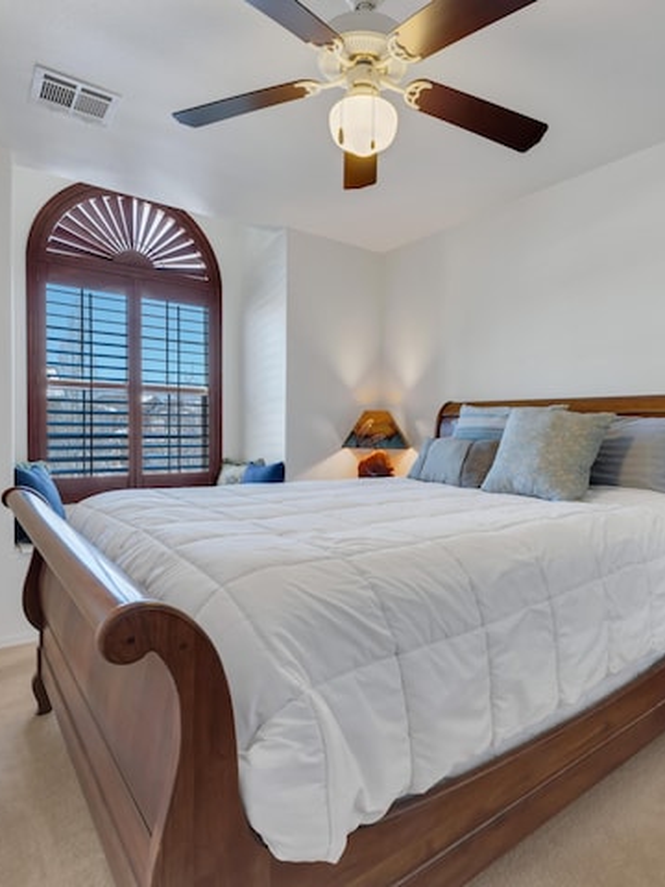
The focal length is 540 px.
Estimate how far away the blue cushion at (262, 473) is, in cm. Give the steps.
Endpoints: (242, 473), (285, 472)
True span ≈ 30.0 cm
Span in pixels = √((285 - 242)² + (473 - 472)²) = 43 px
Depth = focal length × true span / span in pixels = 540 × 30.0 / 43 = 376.7 cm
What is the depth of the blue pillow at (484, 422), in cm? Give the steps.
Endpoints: (455, 421), (506, 424)
True span ≈ 28.2 cm
Span in pixels = √((506 - 455)² + (424 - 421)²) = 51 px
Depth = focal length × true span / span in pixels = 540 × 28.2 / 51 = 298.6 cm
